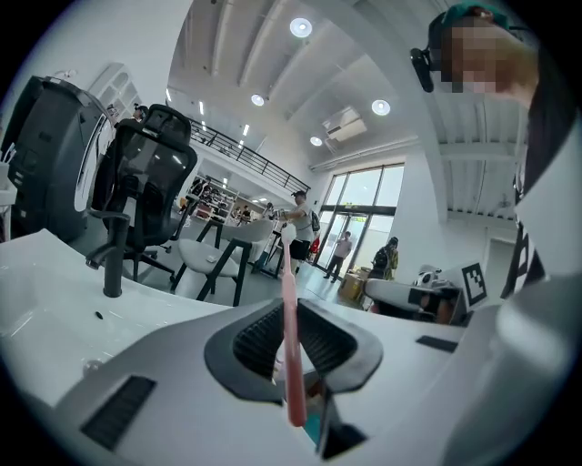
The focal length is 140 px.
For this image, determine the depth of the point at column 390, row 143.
~3.16 m
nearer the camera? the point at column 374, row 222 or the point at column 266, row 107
the point at column 374, row 222
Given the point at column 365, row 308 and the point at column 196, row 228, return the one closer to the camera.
the point at column 365, row 308
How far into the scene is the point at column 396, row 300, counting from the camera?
~0.13 m
